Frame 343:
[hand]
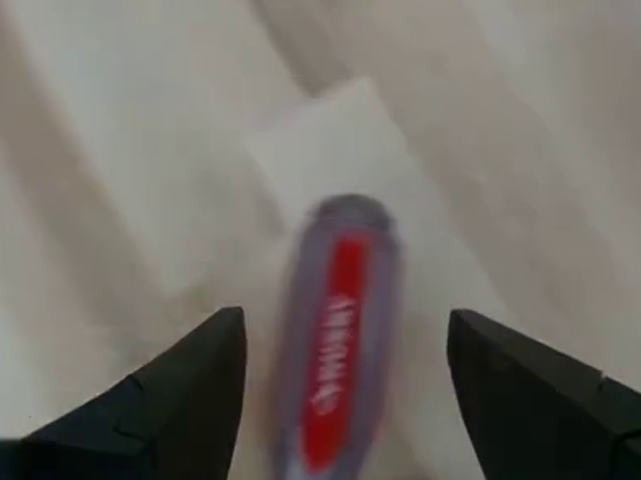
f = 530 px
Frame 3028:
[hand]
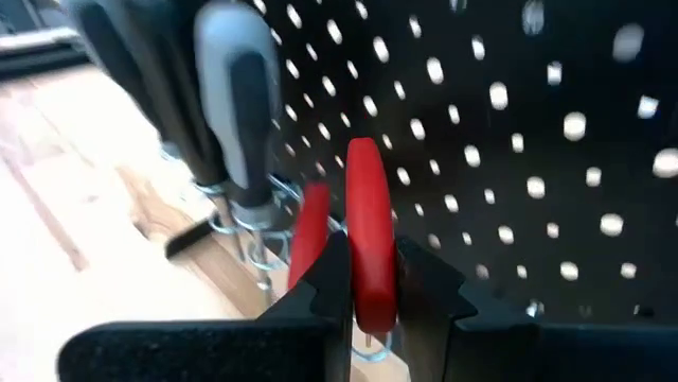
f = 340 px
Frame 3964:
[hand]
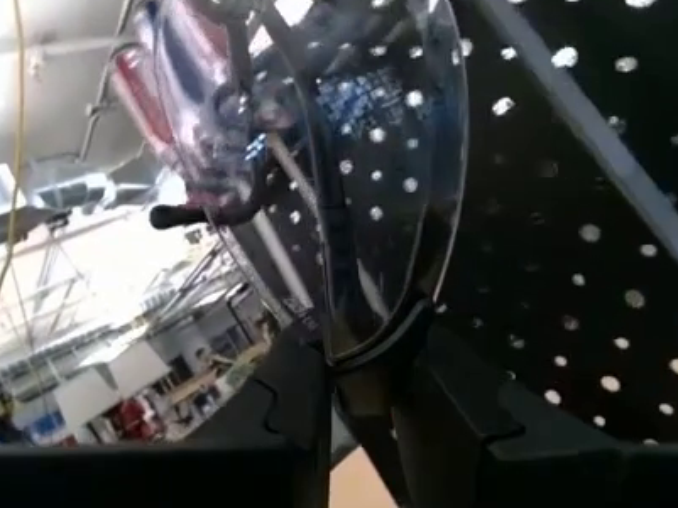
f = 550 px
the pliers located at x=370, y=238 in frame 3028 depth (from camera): 9.7 centimetres
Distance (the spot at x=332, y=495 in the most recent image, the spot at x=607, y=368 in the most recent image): 104.7 centimetres
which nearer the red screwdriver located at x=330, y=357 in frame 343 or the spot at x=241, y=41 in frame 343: The red screwdriver located at x=330, y=357 in frame 343
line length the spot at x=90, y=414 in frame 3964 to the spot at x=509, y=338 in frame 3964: 259.5 centimetres
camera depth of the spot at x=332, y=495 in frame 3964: 113.3 centimetres
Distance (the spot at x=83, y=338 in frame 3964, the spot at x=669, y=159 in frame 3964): 471.1 centimetres
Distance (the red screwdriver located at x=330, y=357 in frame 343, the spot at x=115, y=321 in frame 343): 7.0 centimetres
